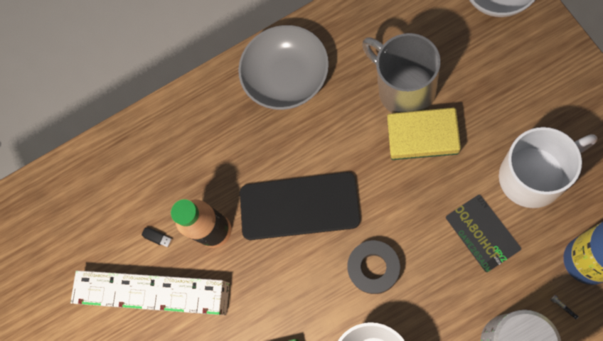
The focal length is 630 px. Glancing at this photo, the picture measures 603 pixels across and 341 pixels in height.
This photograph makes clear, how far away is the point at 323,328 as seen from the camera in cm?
78.8

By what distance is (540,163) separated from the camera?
796 millimetres

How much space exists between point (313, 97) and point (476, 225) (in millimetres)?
278

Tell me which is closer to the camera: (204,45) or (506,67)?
(506,67)

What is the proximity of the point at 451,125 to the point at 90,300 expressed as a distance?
1.696 ft

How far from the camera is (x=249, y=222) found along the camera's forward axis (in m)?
0.830

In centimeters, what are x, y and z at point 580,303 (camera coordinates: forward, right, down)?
(74.9, 33.4, 16.0)

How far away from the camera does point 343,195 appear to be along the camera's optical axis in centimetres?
82.0

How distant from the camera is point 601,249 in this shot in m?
0.627

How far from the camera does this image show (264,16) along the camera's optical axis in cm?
162.7

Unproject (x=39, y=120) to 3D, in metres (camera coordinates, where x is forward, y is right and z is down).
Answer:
(1.649, -0.690, -0.132)

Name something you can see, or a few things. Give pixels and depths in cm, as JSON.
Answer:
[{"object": "box", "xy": [151, 293], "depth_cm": 79.7}, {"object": "bottle", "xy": [201, 222], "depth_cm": 74.1}, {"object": "mug", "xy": [405, 71], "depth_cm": 85.7}, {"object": "bowl", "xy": [283, 67], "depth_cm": 88.6}]

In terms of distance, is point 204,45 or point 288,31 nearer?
point 288,31

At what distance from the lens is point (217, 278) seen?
825mm

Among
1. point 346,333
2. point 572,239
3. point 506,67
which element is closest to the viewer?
point 346,333

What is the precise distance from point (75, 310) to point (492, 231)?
558 millimetres

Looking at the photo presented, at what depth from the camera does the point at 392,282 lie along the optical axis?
0.771m

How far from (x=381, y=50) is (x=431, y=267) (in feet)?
0.914
